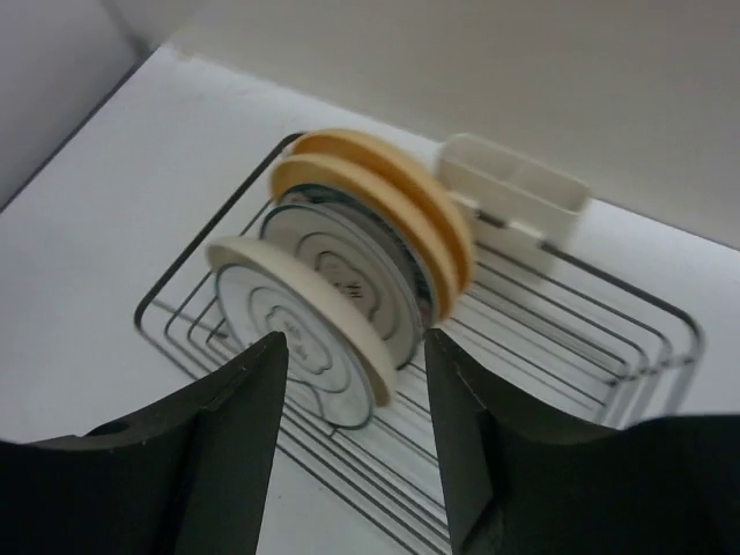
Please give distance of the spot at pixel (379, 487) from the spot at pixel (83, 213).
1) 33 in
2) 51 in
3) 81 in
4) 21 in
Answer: 4
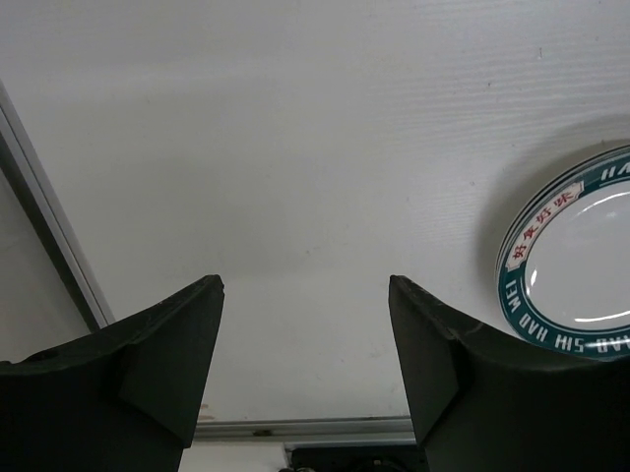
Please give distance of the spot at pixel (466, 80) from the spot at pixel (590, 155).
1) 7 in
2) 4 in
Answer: 2
